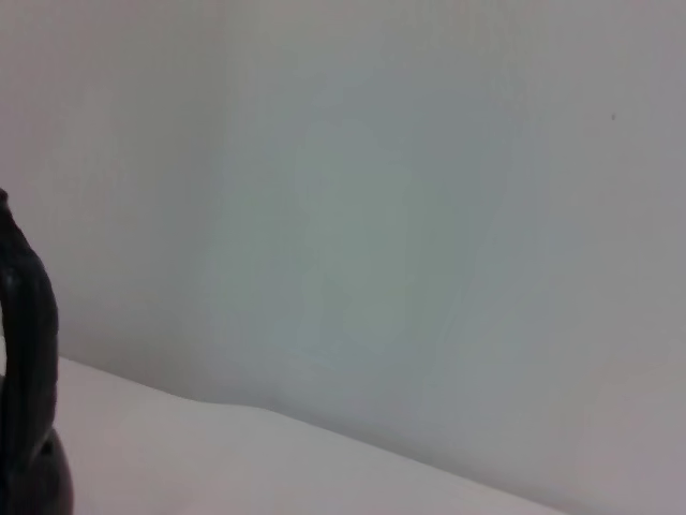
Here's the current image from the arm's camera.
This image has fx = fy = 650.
camera-to-spot at [518, 212] distance	39cm
depth to the spot at [40, 89]	46cm
the spot at [300, 120] depth	42cm
the spot at [193, 481] z-depth	34cm
estimated depth of the spot at [449, 385]	42cm
the spot at [384, 442] depth (from camera)	44cm
the spot at [459, 383] z-depth	42cm
the spot at [193, 481] distance from the spot at [459, 383]	18cm
